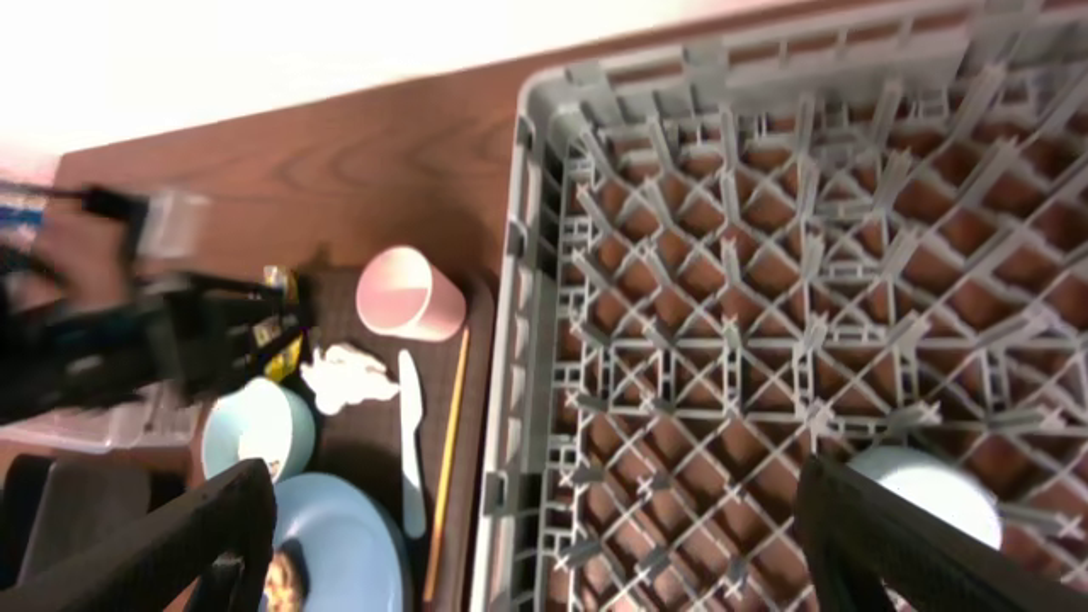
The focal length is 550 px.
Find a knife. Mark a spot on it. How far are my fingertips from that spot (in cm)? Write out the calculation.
Where the fingertips would meet: pixel (537, 506), depth ≈ 9.5 cm
Knife: pixel (405, 366), depth ≈ 54.2 cm
Ahead = object depth − fingertip depth = 54.2 − 9.5 = 44.7 cm
Right of the fingertips ≈ -13.1 cm
Down from the fingertips ≈ 2.7 cm
Straight-line distance = √(ahead² + right² + down²) = √(44.7² + (-13.1)² + 2.7²) = 46.7 cm
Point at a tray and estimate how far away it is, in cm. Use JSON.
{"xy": [794, 286], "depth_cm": 41.8}
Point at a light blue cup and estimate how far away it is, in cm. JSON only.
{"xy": [262, 410], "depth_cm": 58.1}
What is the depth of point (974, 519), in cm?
27.2
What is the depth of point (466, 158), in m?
0.590
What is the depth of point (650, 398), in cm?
43.2
